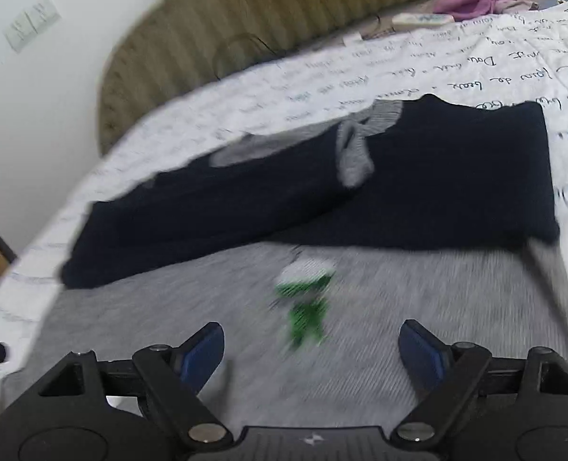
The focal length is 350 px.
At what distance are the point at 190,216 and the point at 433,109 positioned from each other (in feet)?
0.747

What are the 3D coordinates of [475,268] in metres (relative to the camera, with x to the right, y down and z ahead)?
(0.092, 0.018, 0.153)

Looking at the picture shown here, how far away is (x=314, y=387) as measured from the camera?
0.469 feet

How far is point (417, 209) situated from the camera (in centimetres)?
19.5

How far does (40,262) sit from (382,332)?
0.507m

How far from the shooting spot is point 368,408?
12.4cm

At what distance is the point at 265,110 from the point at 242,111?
2.13 inches

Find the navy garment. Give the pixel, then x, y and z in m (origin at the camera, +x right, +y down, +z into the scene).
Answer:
[317, 193], at (0.022, -0.024, 0.231)

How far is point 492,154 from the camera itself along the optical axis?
201 mm

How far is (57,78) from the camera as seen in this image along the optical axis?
810 millimetres

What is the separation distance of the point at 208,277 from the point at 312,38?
1.042 meters

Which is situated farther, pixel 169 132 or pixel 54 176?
pixel 54 176

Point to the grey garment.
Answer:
(388,307)

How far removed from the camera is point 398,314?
0.154 m

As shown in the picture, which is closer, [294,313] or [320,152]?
[294,313]

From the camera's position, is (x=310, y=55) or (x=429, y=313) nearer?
(x=429, y=313)

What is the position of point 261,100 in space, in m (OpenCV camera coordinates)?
(-0.037, -0.200, 0.523)

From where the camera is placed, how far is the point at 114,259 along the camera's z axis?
1.014 feet

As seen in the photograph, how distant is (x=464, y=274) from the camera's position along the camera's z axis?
153 millimetres
